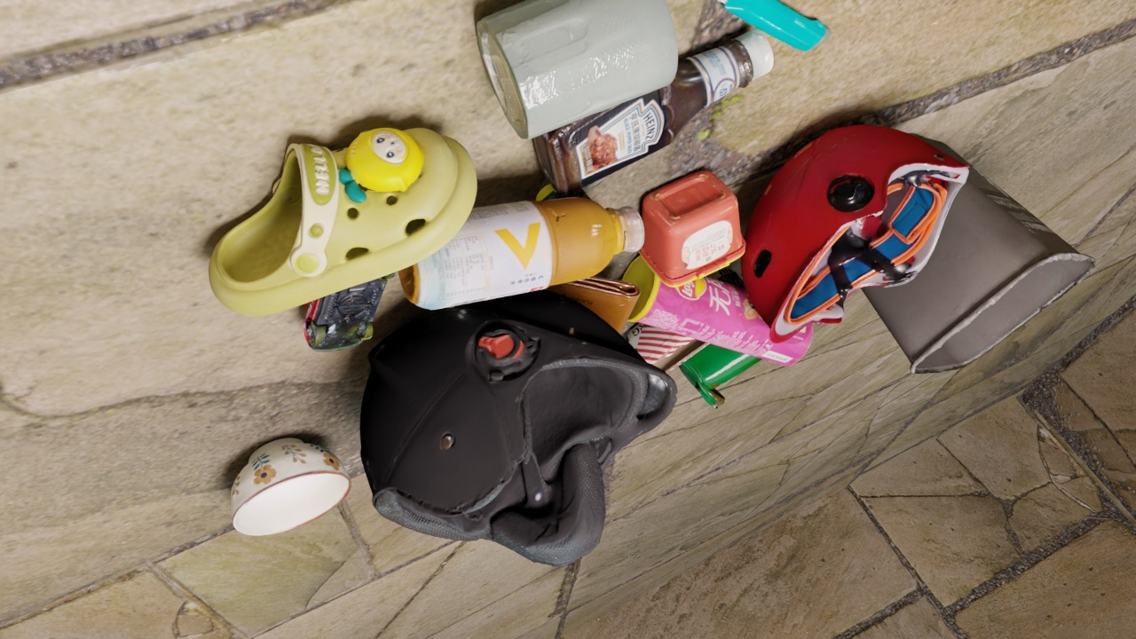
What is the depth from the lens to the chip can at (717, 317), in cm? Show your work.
Edges: (623, 280), (811, 339)
Real size across the view ≈ 21.0 cm
Apparent size = √((811 − 623)² + (339 − 280)²) = 197 px
Focal length ≈ 810 px
Distance from the camera = focal length × real size ÷ apparent size = 810 × 21.0 ÷ 197 = 86.3 cm
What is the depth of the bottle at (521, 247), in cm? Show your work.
Edges: (398, 273), (643, 225)
Real size across the view ≈ 18.7 cm
Apparent size = √((643 − 398)² + (273 − 225)²) = 250 px
Distance from the camera = focal length × real size ÷ apparent size = 810 × 18.7 ÷ 250 = 60.6 cm
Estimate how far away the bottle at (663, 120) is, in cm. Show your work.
Edges: (543, 174), (772, 52)
Real size across the view ≈ 20.0 cm
Apparent size = √((772 − 543)² + (174 − 52)²) = 259 px
Distance from the camera = focal length × real size ÷ apparent size = 810 × 20.0 ÷ 259 = 62.5 cm
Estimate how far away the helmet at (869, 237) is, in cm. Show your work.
Edges: (745, 292), (968, 165)
Real size across the view ≈ 25.8 cm
Apparent size = √((968 − 745)² + (292 − 165)²) = 257 px
Distance from the camera = focal length × real size ÷ apparent size = 810 × 25.8 ÷ 257 = 81.3 cm
